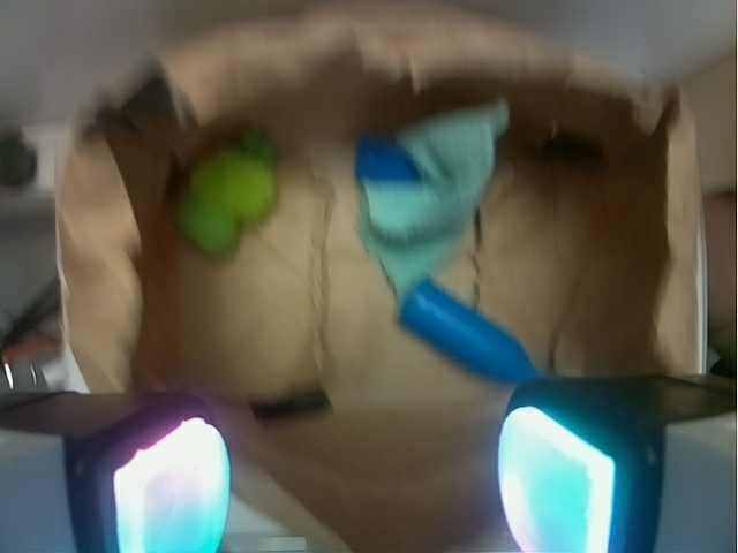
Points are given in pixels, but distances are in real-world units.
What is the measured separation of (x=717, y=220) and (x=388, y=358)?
13.28 inches

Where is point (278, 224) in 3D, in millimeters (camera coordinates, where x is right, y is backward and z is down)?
(-49, -259, -39)

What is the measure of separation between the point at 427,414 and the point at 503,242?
12.5 cm

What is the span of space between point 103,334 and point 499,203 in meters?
0.23

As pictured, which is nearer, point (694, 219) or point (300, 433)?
point (694, 219)

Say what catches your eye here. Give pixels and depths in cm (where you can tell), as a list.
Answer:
- green plush toy [225, 202]: 23.2 cm
- teal cloth [432, 196]
- paper bag [680, 230]: 12.5 cm
- blue bottle [461, 334]: 22.8 cm

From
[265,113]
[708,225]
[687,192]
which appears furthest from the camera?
[708,225]

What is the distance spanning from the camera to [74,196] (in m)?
0.14

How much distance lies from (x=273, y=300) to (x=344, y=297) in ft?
0.16

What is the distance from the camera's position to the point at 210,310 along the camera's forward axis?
25.5 cm

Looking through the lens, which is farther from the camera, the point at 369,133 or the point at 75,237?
the point at 369,133

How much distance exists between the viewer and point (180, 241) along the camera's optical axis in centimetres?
25.4

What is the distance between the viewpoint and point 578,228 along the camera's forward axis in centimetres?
22.9

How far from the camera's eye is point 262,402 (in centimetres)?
24.9

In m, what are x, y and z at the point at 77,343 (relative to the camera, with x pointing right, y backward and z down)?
(-0.099, -0.133, 0.023)

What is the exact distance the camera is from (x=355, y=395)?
255 millimetres

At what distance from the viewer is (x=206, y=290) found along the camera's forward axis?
10.08 inches

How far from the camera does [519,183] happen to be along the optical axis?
0.808 ft
